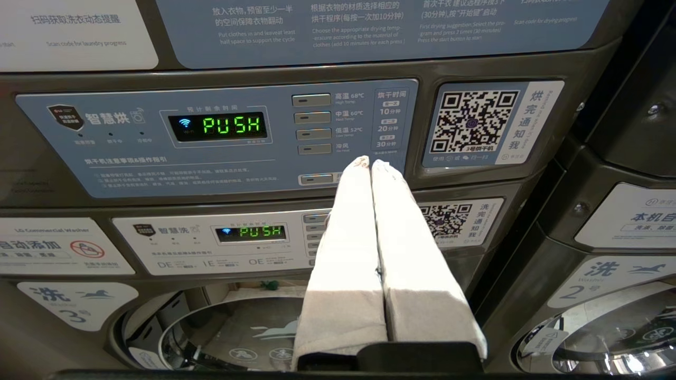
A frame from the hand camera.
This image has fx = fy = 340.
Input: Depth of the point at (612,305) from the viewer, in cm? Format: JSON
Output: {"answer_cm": 56.6}
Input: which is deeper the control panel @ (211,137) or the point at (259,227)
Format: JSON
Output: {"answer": "point at (259,227)"}
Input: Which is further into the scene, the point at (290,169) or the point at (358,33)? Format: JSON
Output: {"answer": "point at (290,169)"}
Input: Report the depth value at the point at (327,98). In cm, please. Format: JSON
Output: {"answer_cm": 25.0}
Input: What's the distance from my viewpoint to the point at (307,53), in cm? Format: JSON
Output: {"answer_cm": 22.4}
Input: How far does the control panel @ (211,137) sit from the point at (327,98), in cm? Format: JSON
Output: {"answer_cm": 9.6}
